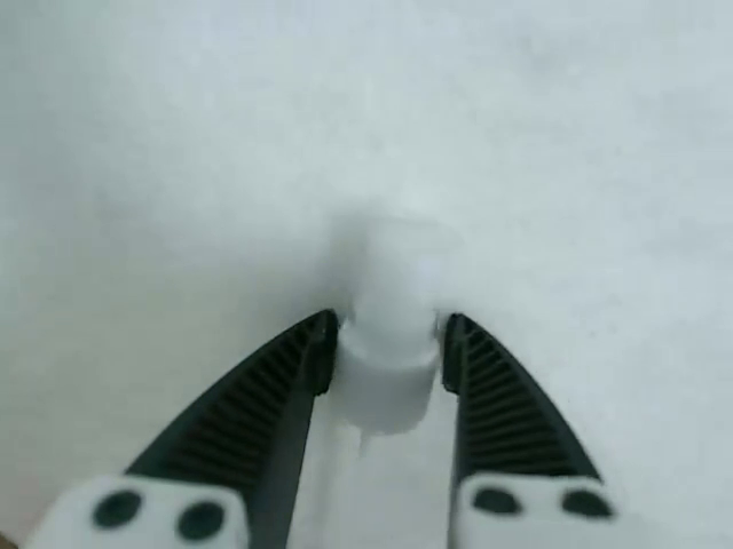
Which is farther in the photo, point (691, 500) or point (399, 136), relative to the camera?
point (691, 500)

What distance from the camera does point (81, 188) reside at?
0.112 meters

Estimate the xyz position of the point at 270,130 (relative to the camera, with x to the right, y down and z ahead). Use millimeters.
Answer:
(-18, -27, 103)

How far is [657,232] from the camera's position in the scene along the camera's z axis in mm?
108

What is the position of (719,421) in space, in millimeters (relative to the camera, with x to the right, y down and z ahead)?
(90, 39, 130)

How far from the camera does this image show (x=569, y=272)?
0.114 meters

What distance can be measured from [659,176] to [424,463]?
0.306 ft

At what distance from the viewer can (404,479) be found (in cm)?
14.8

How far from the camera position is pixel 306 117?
102 mm

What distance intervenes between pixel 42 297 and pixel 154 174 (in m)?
0.046

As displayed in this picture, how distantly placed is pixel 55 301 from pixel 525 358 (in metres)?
0.114

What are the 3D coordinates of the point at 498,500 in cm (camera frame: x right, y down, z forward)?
(2.0, 3.4, 7.7)

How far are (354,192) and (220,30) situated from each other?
1.54 inches

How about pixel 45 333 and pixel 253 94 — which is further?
pixel 45 333

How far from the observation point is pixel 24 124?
0.106m

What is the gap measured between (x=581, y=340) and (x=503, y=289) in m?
0.023

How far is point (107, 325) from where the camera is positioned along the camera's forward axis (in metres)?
0.129

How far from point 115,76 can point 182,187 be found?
24 millimetres

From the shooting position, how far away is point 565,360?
0.409 feet

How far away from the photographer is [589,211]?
107mm
